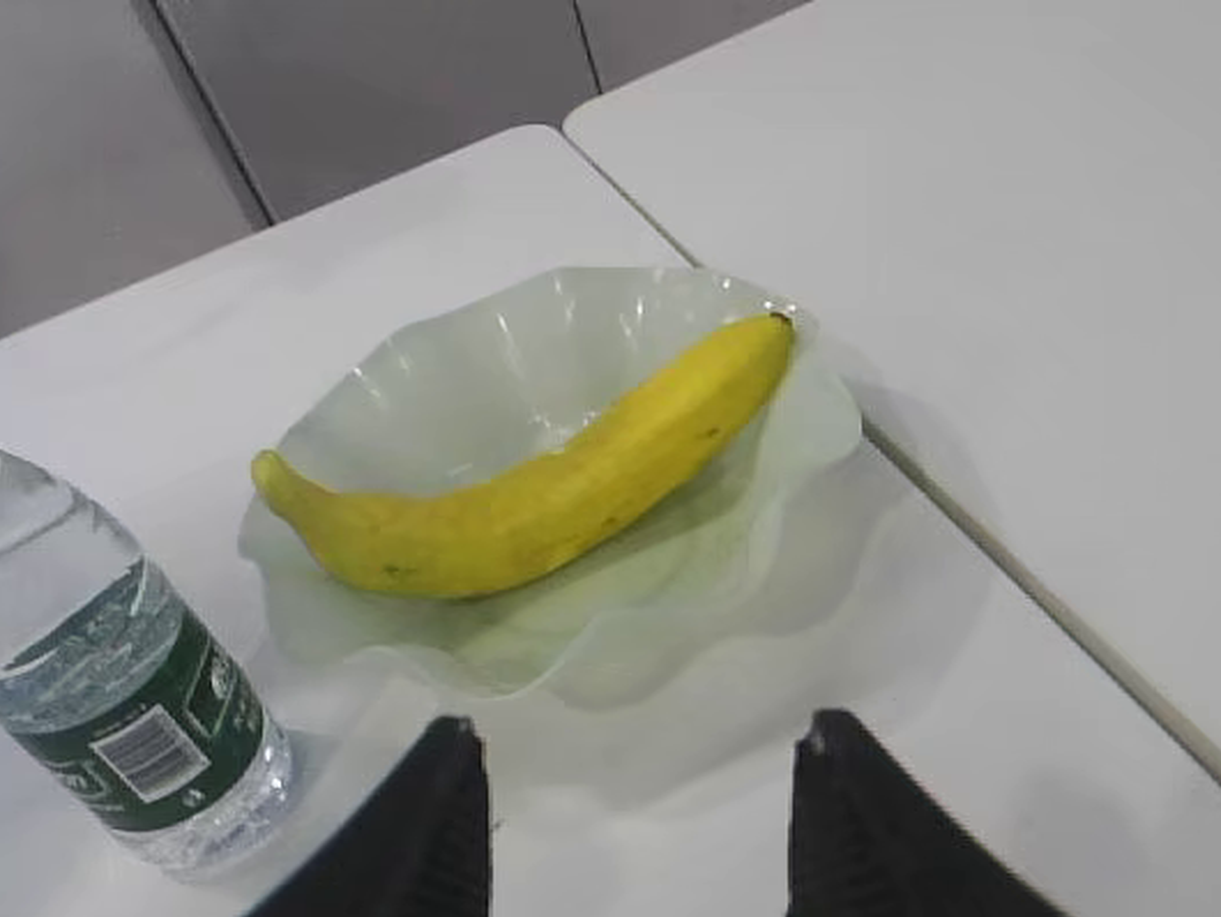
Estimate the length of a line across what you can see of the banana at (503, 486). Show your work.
True span ≈ 16.4 cm
Edges: (304, 542), (750, 419)
Span in pixels = √((750 − 304)² + (542 − 419)²) = 463 px
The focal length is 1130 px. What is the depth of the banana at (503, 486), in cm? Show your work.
Depth = focal length × true span ÷ span in pixels = 1130 × 16.4 ÷ 463 = 40.0 cm
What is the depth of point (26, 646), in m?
0.30
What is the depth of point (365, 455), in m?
0.45
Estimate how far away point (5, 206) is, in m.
1.13
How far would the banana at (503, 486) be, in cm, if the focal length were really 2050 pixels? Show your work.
Depth = focal length × true span ÷ span in pixels = 2050 × 16.4 ÷ 463 = 72.6 cm
